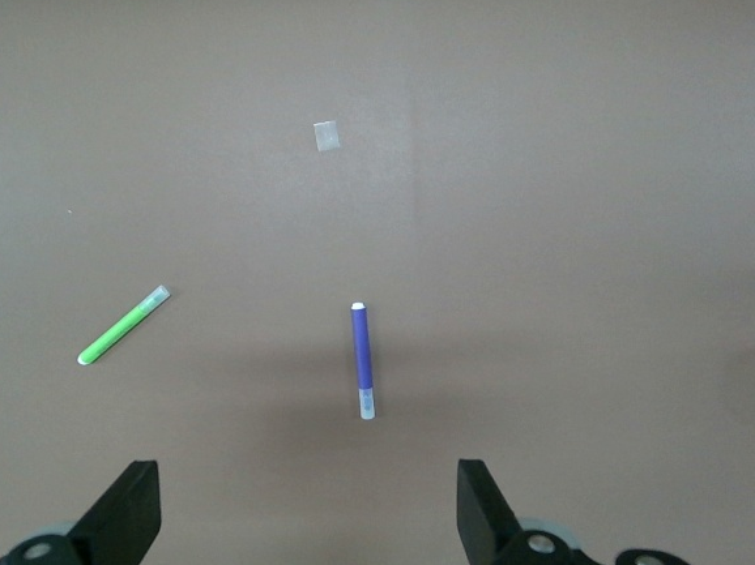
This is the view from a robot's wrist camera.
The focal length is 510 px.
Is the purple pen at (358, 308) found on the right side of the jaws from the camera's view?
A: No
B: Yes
B
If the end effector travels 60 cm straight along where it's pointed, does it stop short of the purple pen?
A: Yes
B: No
B
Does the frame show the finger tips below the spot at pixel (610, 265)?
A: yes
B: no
A
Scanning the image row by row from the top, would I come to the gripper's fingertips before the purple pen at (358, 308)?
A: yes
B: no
B
